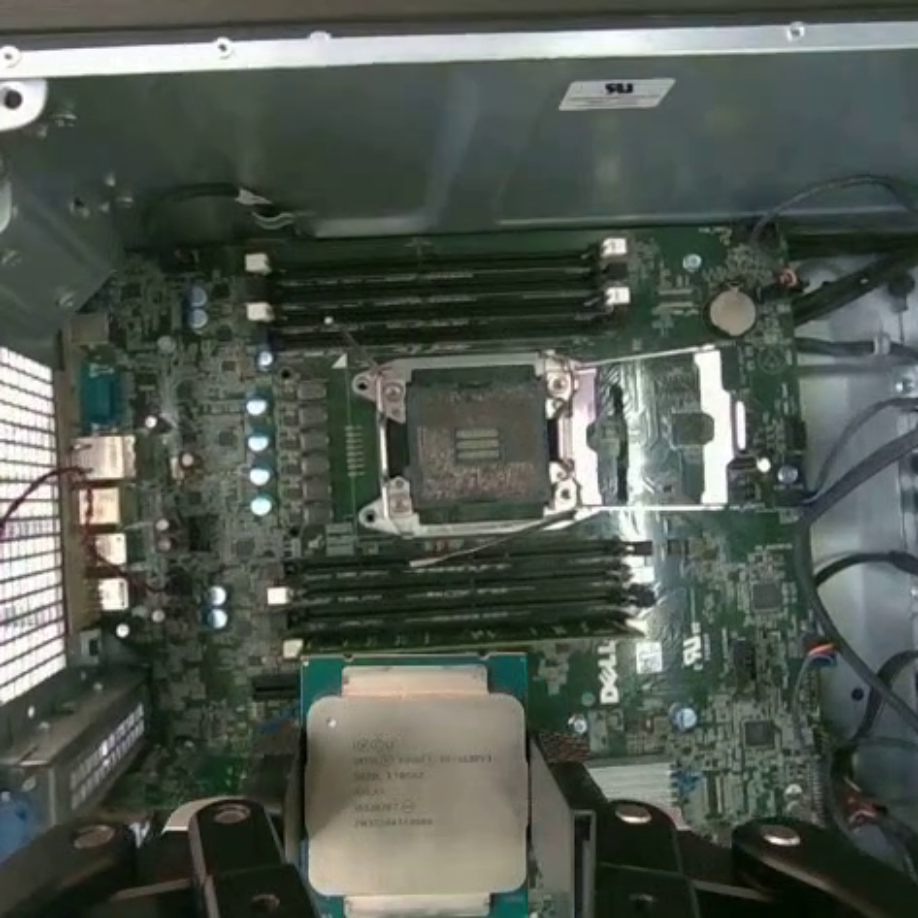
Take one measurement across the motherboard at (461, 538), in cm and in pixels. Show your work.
True size ≈ 29.5 cm
Endpoints: (91, 549), (789, 530)
Size in the image = √((789 - 91)² + (549 - 530)²) = 698 px
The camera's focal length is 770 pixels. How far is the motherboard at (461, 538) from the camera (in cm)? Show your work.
Distance from the camera = focal length · true size / size in the image = 770 · 29.5 / 698 = 32.5 cm
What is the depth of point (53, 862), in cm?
9.4
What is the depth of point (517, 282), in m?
0.330
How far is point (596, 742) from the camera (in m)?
0.326
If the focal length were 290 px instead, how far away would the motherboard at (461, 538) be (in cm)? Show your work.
Distance from the camera = focal length · true size / size in the image = 290 · 29.5 / 698 = 12.3 cm
